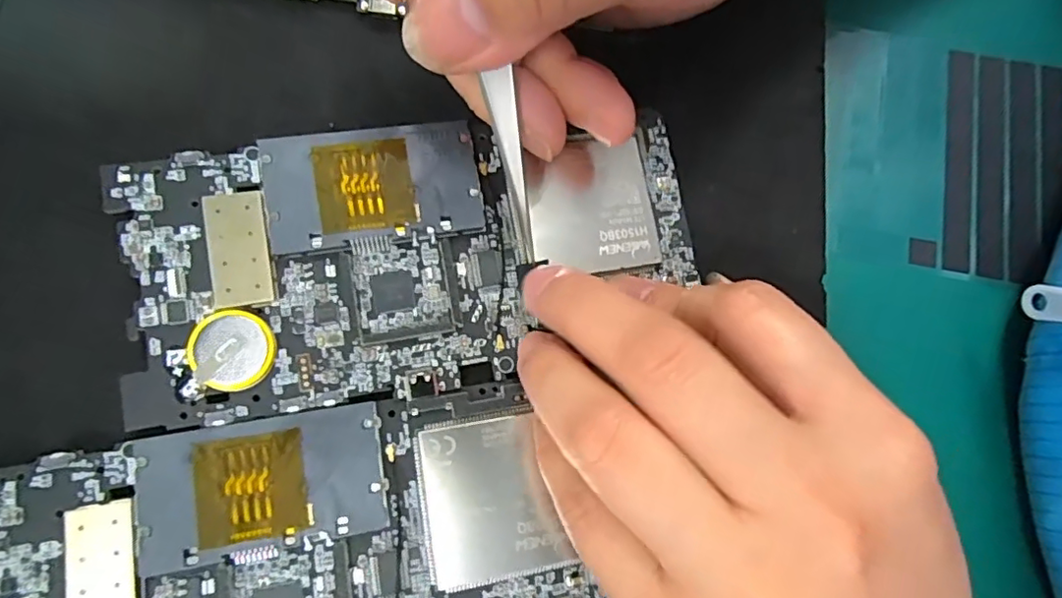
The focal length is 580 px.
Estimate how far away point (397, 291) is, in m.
0.156
